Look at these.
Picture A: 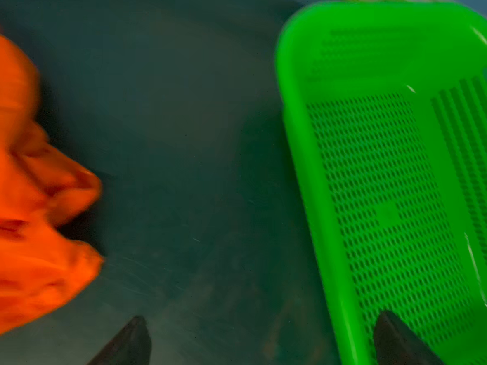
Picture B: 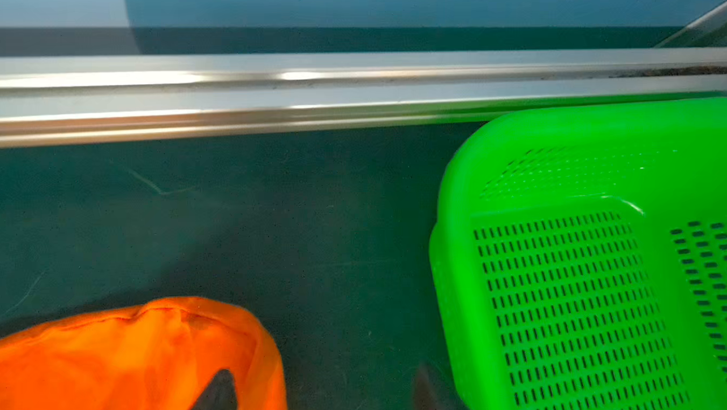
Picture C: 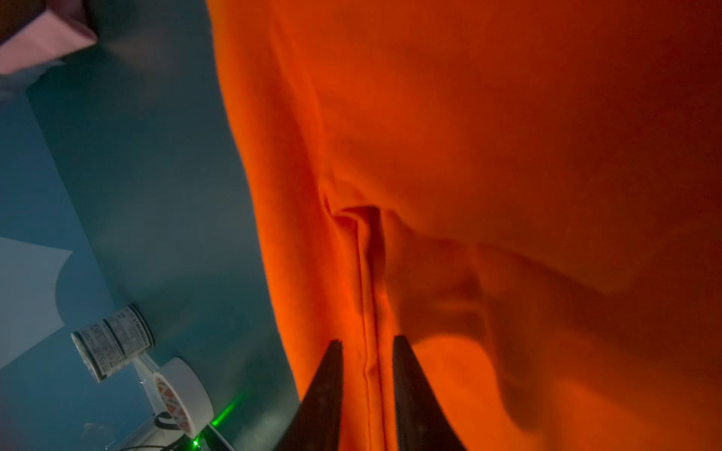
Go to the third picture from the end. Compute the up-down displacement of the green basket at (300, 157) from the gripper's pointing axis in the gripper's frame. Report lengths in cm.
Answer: 0.6 up
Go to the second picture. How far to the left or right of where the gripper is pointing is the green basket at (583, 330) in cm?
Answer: 20.1 right
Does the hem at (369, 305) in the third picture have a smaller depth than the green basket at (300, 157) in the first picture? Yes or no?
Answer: Yes
